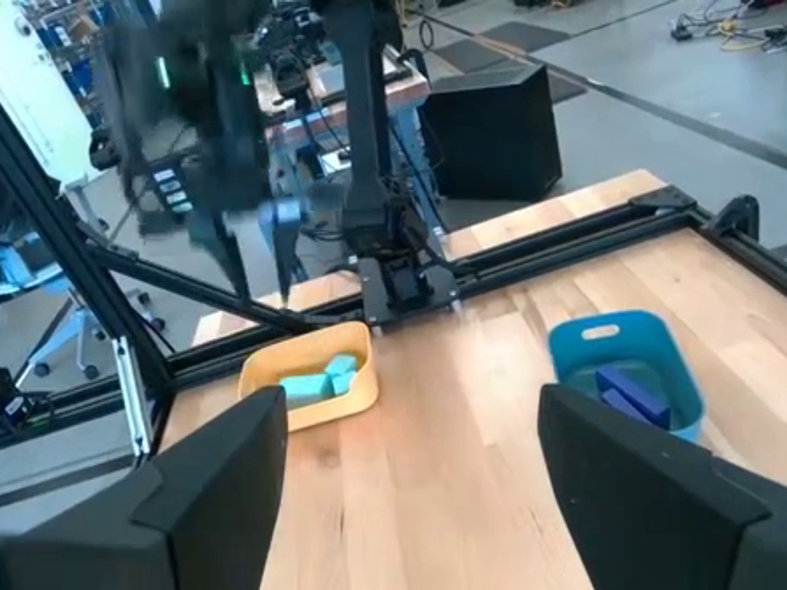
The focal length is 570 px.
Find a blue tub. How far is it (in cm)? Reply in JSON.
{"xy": [622, 339], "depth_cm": 54.7}
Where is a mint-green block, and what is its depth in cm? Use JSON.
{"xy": [306, 387], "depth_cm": 64.8}
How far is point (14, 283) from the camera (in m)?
2.457
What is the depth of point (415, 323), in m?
0.737
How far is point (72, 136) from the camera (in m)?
4.691
